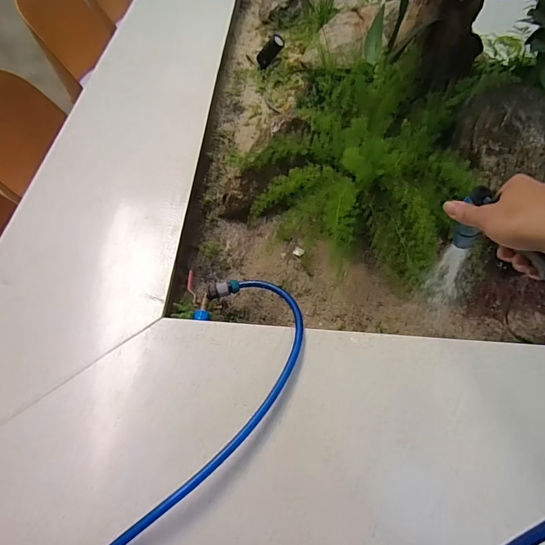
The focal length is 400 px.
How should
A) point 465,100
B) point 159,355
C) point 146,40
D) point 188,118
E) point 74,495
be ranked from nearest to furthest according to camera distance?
point 74,495 < point 159,355 < point 465,100 < point 188,118 < point 146,40

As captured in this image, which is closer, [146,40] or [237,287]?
[237,287]

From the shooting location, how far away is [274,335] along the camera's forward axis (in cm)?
85.8

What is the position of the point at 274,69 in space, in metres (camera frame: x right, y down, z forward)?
(0.005, -0.729, 1.457)

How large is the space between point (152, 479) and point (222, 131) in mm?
1012

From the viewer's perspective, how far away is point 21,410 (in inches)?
29.01

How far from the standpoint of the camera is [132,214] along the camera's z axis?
39.99 inches

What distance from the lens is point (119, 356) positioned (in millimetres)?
810

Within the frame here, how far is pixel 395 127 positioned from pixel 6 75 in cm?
118.1

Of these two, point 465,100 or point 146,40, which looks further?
point 146,40

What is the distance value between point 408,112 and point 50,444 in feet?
3.414

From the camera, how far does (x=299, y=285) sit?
1.045 m

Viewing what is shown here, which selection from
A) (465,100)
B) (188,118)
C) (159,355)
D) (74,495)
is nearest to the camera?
(74,495)

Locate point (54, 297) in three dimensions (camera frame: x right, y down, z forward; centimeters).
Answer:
(-46.3, 5.2, 86.2)

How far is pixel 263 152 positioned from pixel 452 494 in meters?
0.843

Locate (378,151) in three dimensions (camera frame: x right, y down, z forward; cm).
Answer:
(25.0, -28.7, 95.7)

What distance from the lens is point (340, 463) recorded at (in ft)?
2.387

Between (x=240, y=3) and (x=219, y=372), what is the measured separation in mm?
1751

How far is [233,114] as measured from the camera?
4.427ft

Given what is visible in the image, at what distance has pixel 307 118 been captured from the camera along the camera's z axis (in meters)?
1.053

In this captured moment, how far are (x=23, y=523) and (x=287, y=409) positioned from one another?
0.468 metres

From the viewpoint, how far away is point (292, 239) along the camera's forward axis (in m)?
1.108

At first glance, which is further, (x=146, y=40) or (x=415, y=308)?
(x=146, y=40)
